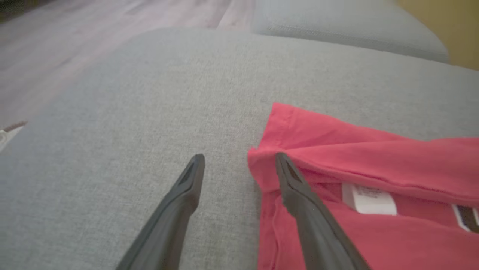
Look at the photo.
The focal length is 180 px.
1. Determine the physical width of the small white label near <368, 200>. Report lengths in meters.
Around 0.018 meters
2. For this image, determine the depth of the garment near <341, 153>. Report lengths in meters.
Around 0.118 meters
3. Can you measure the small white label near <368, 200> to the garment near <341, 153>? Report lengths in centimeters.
Around 3.4 centimeters
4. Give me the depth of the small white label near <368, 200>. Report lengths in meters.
Around 0.115 meters
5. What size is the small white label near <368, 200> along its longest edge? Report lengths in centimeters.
Around 3.3 centimeters
